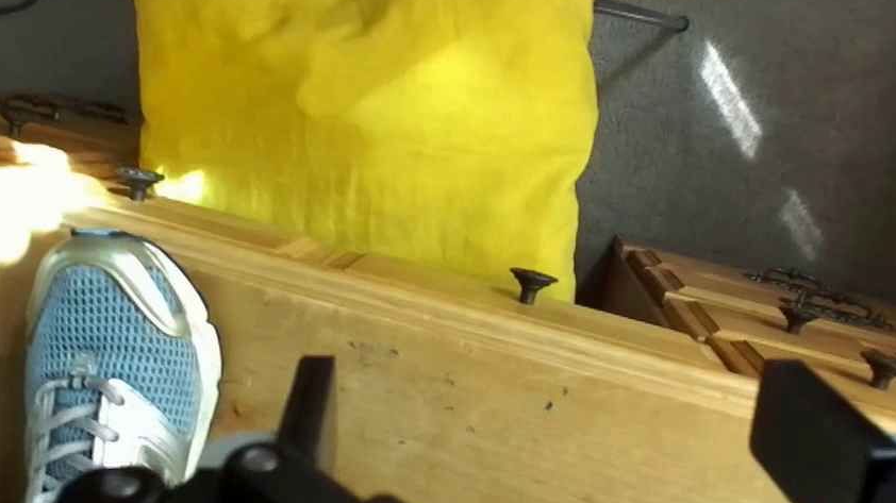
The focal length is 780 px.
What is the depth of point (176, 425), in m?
0.395
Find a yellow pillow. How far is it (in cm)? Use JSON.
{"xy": [368, 88], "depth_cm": 59.2}
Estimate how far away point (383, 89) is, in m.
0.591
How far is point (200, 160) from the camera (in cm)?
65.3
